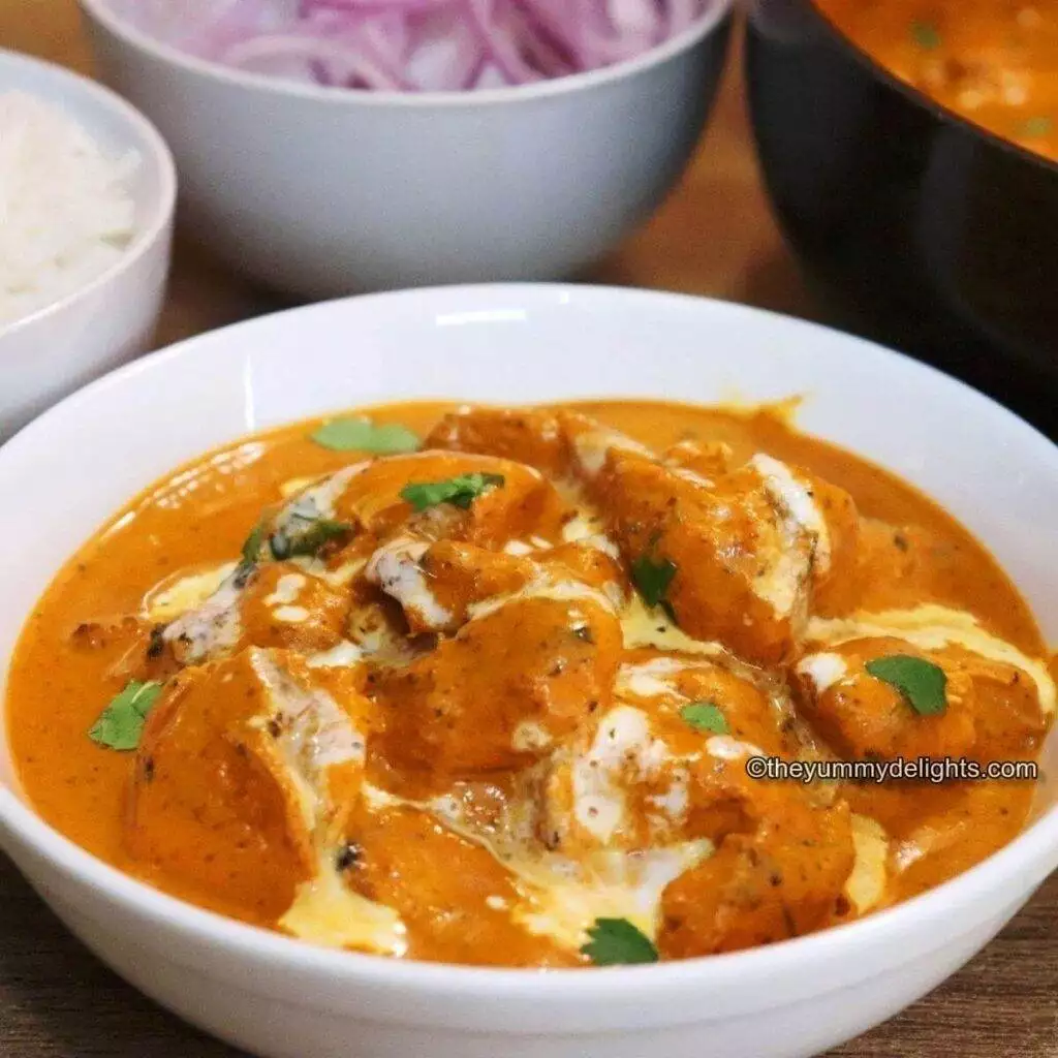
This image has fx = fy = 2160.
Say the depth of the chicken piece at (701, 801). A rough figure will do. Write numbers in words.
Thirteen inches
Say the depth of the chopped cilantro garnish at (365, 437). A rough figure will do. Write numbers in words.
Seventeen inches
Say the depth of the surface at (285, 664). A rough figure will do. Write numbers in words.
Thirteen inches
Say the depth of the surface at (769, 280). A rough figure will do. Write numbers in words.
Twenty inches
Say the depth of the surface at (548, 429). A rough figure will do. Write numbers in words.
Sixteen inches
